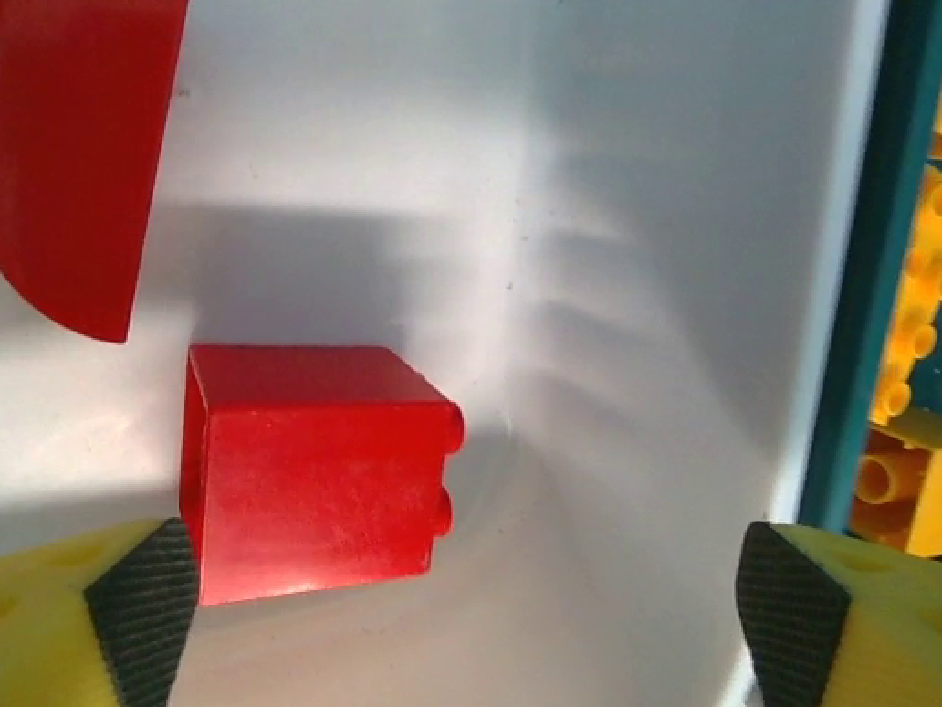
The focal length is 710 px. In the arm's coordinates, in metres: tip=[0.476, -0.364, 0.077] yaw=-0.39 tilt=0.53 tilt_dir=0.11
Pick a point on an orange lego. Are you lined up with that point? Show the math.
Orange lego: pixel (933, 472)
Where the gripper would land: (399, 481)
Error right in the picture ≈ 0.145 m
Error up in the picture ≈ -0.030 m
Picture right, in the arm's axes = (cos(yaw), sin(yaw)) = (cos(-0.39), sin(-0.39)) = (0.925, -0.380)
Picture up, in the arm's axes = (-sin(yaw), cos(yaw)) = (0.380, 0.925)
Move = error right · picture right + error up · picture up = 0.145 · (0.925, -0.380) + (-0.030) · (0.380, 0.925) = (0.123, -0.083) m
Target = tip + move = (0.476, -0.364) + (0.123, -0.083) = (0.599, -0.447) m
Length of the move = √(0.123² + (-0.083)²) = 0.148 m
Lined up (within 0.02 m)? 0.148 ≥ 0.02, so no
